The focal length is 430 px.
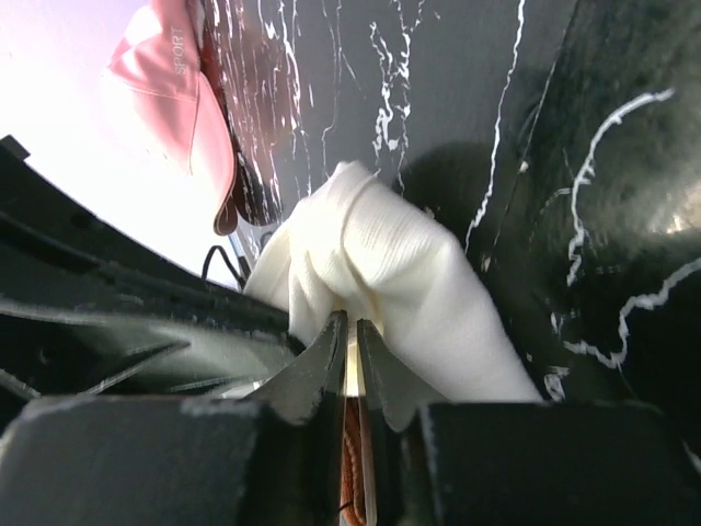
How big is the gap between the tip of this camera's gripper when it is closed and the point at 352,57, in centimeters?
9.5

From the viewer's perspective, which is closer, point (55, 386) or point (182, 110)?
point (55, 386)

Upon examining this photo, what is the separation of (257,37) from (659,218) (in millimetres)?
254

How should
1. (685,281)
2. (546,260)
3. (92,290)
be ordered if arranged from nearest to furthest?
(685,281), (546,260), (92,290)

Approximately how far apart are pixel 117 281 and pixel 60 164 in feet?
2.177

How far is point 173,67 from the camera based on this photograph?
0.440 meters

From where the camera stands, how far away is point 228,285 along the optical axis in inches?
28.64

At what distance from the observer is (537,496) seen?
2.9 centimetres

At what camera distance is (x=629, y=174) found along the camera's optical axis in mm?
72

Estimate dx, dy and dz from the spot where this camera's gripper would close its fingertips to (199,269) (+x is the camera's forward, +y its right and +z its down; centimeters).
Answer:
(74.2, -32.1, -1.7)

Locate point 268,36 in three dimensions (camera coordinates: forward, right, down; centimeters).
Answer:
(23.6, -4.8, -12.8)

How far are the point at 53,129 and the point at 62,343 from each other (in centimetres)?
62.7

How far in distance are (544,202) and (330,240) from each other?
62 mm

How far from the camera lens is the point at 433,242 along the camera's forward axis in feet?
0.393

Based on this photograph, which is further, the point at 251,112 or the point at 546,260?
the point at 251,112

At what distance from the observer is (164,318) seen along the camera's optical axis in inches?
4.89

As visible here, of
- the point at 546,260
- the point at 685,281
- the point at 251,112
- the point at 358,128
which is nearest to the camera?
the point at 685,281

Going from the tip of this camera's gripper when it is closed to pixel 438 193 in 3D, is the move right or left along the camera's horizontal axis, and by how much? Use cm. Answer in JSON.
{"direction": "right", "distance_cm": 2.6}

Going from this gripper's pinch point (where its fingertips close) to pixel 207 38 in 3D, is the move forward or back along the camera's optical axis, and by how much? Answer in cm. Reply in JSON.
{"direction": "forward", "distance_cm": 27.8}

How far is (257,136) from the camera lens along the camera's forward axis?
1.086 feet

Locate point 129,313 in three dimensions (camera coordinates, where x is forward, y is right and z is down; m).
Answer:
(0.122, -0.065, 0.013)

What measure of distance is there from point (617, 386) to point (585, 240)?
1.20 inches

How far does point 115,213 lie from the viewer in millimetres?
737

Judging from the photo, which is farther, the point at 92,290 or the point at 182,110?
the point at 182,110

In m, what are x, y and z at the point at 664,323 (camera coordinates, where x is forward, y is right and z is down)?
(0.073, 0.053, 0.010)

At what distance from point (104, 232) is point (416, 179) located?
10.1 cm

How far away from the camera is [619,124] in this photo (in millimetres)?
71
